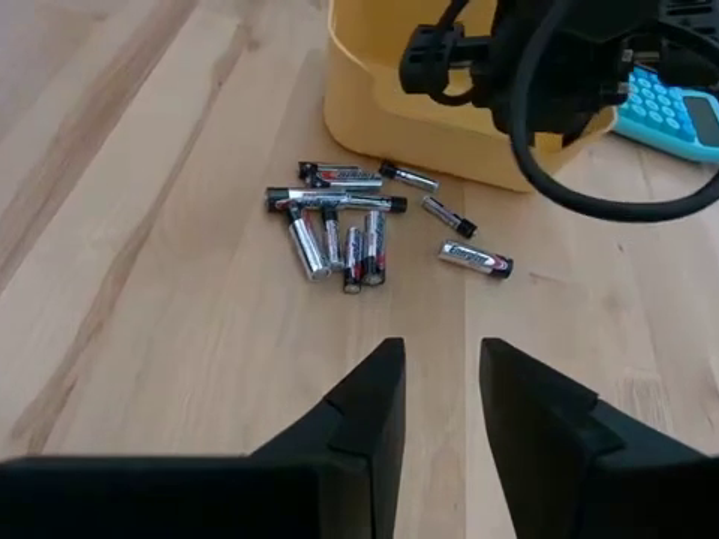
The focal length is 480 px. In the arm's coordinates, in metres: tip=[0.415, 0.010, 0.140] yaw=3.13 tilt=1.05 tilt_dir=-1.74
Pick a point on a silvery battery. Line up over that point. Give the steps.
Silvery battery: pixel (301, 234)
Spot straight below the gripper: (331, 501)
Error right in the picture: about -0.033 m
Error up in the picture: about 0.140 m
Picture right, in the arm's axes = (cos(yaw), sin(yaw)) = (cos(3.13), sin(3.13)) = (-1.000, 0.012)
Picture up, in the arm's axes = (-sin(yaw), cos(yaw)) = (-0.012, -1.000)
Move = error right * picture right + error up * picture up = -0.033 * (-1.000, 0.012) + 0.140 * (-0.012, -1.000) = (0.031, -0.140) m
Target = tip + move = (0.415, 0.010) + (0.031, -0.140) = (0.446, -0.130) m
Length of the move = sqrt(0.031^2 + (-0.140)^2) = 0.143 m
Lined up to begin with (within 0.02 m)? 0.143 >= 0.02, so no
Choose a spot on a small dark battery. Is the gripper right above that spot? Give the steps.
Small dark battery: pixel (375, 261)
Spot straight below the gripper: (331, 501)
Error right in the picture: about 0.012 m
Error up in the picture: about 0.131 m
Picture right, in the arm's axes = (cos(yaw), sin(yaw)) = (cos(3.13), sin(3.13)) = (-1.000, 0.012)
Picture up, in the arm's axes = (-sin(yaw), cos(yaw)) = (-0.012, -1.000)
Move = error right * picture right + error up * picture up = 0.012 * (-1.000, 0.012) + 0.131 * (-0.012, -1.000) = (-0.014, -0.131) m
Target = tip + move = (0.415, 0.010) + (-0.014, -0.131) = (0.401, -0.121) m
Length of the move = sqrt((-0.014)^2 + (-0.131)^2) = 0.132 m
Lined up (within 0.02 m)? 0.132 >= 0.02, so no
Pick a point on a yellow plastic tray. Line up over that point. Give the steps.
Yellow plastic tray: pixel (388, 125)
Spot straight below the gripper: (331, 501)
Error right in the picture: about 0.010 m
Error up in the picture: about 0.225 m
Picture right, in the arm's axes = (cos(yaw), sin(yaw)) = (cos(3.13), sin(3.13)) = (-1.000, 0.012)
Picture up, in the arm's axes = (-sin(yaw), cos(yaw)) = (-0.012, -1.000)
Move = error right * picture right + error up * picture up = 0.010 * (-1.000, 0.012) + 0.225 * (-0.012, -1.000) = (-0.013, -0.225) m
Target = tip + move = (0.415, 0.010) + (-0.013, -0.225) = (0.402, -0.215) m
Length of the move = sqrt((-0.013)^2 + (-0.225)^2) = 0.225 m
Lined up to begin with (within 0.02 m)? 0.225 >= 0.02, so no
